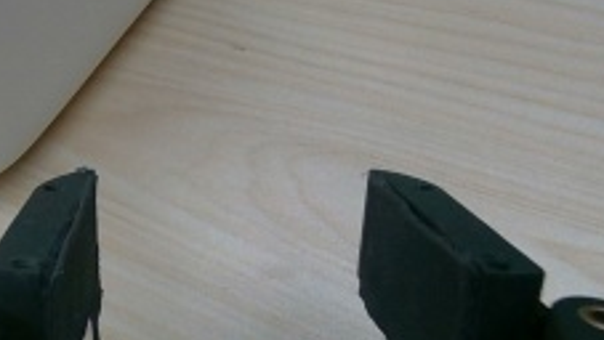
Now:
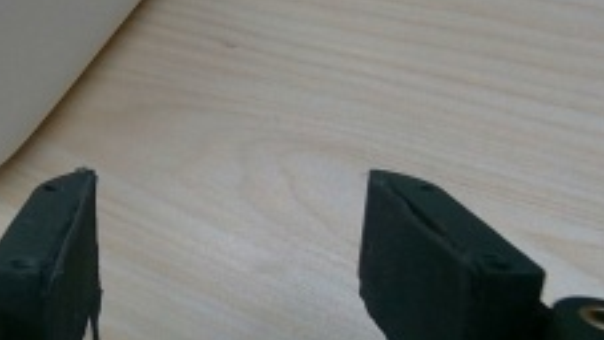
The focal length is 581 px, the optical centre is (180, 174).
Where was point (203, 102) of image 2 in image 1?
[212, 105]
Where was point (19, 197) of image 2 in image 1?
[22, 198]
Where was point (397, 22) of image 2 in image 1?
[408, 26]
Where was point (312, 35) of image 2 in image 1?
[322, 39]
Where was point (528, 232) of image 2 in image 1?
[539, 240]
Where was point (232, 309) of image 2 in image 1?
[241, 314]
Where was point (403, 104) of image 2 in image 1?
[413, 109]
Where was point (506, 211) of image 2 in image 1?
[518, 218]
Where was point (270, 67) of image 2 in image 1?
[279, 70]
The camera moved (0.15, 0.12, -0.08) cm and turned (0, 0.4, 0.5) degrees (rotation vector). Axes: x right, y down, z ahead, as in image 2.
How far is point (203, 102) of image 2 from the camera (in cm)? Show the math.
Match in image 1: (212, 105)
Lens distortion: small
Without the rotation = (212, 105) rotated by (0, -0.4, -0.5) degrees = (207, 105)
Disparity in x = 207 − 203 = 4 px, too small to triangulate
Depth by eye ≈ 19.6 cm
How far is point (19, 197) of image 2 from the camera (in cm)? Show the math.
Match in image 1: (22, 198)
Lens distortion: small
Without the rotation = (22, 198) rotated by (0, -0.4, -0.5) degrees = (18, 199)
Disparity in y = 199 − 197 = 2 px, too small to triangulate
Depth by eye ≈ 18.2 cm
